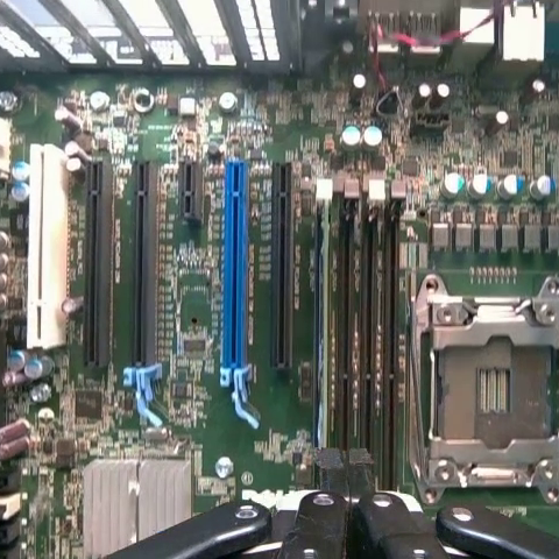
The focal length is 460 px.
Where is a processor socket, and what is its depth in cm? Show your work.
Location: (492, 391)
Edges: (497, 485), (499, 297)
Span in the image = sqrt((499 - 497)**2 + (485 - 297)**2) = 188 px
Actual span ~ 8.5 cm
Depth = focal length * actual span / span in the image = 460 * 8.5 / 188 = 20.8 cm
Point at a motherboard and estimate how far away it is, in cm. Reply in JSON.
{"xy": [195, 302], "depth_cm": 20.9}
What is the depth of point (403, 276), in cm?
21.0
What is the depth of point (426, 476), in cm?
20.5
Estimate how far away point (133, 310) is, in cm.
20.6
